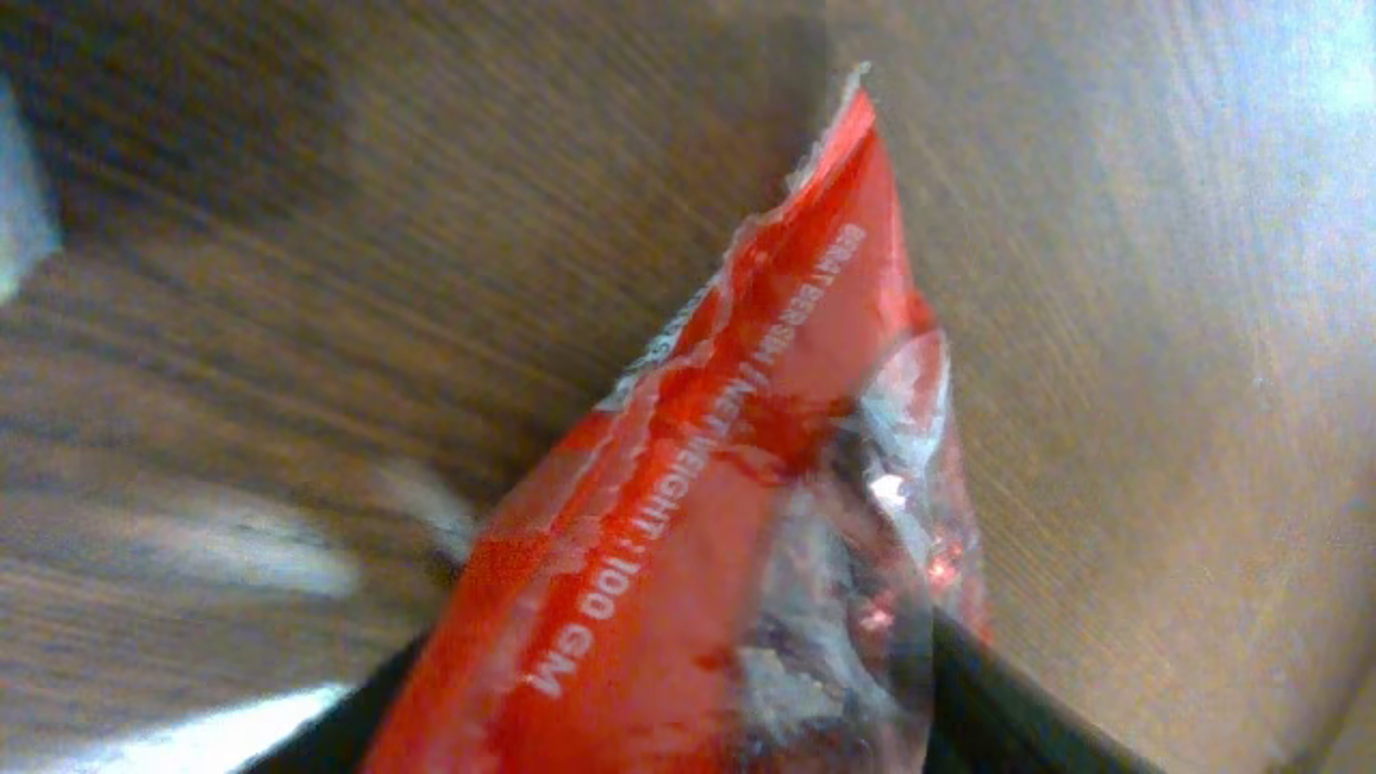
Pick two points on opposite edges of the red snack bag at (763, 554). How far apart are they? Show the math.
Real size ≈ 4.5 cm
Endpoints: (594, 413), (929, 693)
Size in the image = √((929 - 594)² + (693 - 413)²) = 437 px
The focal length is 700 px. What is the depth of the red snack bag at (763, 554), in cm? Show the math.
Depth = focal length × real size / size in the image = 700 × 4.5 / 437 = 7.2 cm
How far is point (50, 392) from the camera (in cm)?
6.6
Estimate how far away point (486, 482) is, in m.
0.09
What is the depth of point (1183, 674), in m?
0.30
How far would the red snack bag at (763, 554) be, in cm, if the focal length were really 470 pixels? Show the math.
Depth = focal length × real size / size in the image = 470 × 4.5 / 437 = 4.8 cm
